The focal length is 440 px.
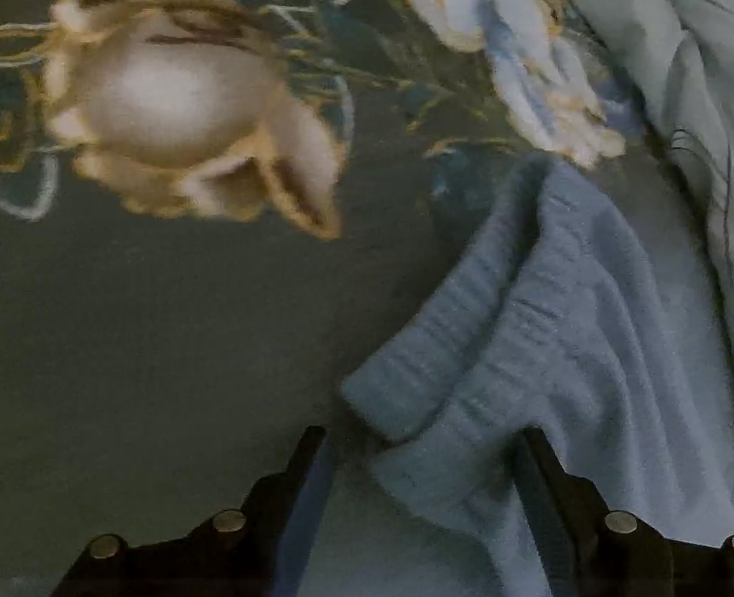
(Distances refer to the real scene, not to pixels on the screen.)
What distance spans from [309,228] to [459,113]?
83mm

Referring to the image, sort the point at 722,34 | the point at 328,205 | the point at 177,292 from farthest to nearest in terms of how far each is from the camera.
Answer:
the point at 722,34 → the point at 328,205 → the point at 177,292

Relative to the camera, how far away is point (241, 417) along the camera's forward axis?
11.3 cm

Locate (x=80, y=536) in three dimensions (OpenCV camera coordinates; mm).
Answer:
(-77, 60, 86)

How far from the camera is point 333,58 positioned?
14.4 centimetres

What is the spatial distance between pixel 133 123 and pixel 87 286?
0.05 m

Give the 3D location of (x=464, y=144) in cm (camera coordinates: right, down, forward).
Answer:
(3.7, -6.1, 16.4)

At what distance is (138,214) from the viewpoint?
0.11 meters

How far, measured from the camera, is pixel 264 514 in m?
0.08

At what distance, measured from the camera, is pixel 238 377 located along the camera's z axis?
0.11 m

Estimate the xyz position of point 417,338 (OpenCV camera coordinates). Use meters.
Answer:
(0.015, 0.012, 0.131)

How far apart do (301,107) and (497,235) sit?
3.12 inches

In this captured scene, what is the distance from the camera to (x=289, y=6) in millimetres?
138

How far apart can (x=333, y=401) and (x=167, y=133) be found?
0.305ft

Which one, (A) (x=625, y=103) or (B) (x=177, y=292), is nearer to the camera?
(B) (x=177, y=292)

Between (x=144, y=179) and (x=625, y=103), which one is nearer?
(x=144, y=179)

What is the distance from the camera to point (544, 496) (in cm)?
8.7

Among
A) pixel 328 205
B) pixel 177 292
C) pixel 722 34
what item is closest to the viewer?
pixel 177 292

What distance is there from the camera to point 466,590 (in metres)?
0.13

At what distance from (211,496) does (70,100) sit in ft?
0.40

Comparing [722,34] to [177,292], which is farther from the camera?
[722,34]

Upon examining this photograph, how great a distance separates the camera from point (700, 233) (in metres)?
0.24

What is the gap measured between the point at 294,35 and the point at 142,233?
0.09m
